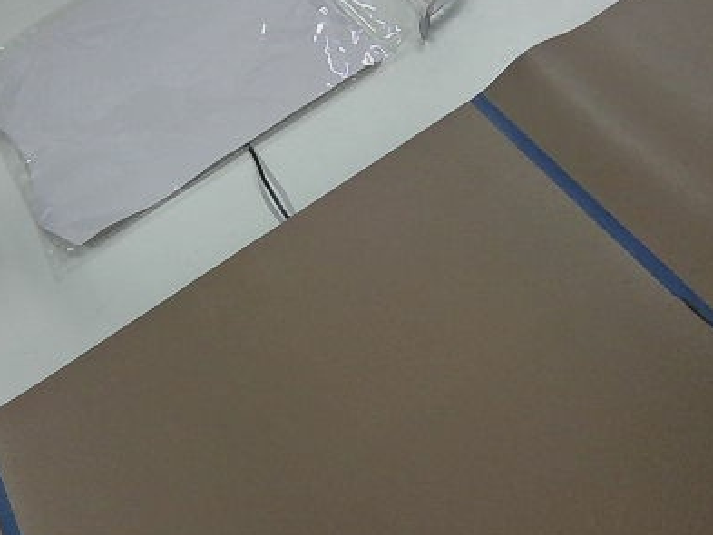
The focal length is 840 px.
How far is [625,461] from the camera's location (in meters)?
0.454

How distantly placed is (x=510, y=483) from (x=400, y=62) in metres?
0.424

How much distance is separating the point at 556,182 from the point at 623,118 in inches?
2.56

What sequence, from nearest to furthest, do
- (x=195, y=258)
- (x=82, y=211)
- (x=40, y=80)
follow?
1. (x=195, y=258)
2. (x=82, y=211)
3. (x=40, y=80)

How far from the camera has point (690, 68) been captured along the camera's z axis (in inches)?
22.18

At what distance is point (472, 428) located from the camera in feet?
1.575

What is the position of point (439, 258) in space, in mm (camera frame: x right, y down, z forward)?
(53, -6, 535)

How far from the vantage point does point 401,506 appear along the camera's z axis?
469 millimetres

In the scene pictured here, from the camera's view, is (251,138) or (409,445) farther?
(251,138)

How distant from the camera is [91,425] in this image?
0.533 meters

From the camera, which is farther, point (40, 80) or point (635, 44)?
point (40, 80)

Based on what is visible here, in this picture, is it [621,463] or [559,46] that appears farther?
[559,46]

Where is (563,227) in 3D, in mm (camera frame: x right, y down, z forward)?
(129, -25, 526)

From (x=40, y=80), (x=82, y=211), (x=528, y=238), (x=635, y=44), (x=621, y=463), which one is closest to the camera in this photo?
(x=621, y=463)

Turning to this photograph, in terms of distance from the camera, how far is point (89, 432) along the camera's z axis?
0.530m

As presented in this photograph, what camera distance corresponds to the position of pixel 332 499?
0.478 metres

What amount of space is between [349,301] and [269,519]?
13.8 cm

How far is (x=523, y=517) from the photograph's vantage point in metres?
0.452

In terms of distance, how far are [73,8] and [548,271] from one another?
2.028ft

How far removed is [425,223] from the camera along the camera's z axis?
54.9 centimetres

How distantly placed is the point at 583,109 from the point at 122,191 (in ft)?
1.325

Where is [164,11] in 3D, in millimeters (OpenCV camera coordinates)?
(-196, -261, 845)

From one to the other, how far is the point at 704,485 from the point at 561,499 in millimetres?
72
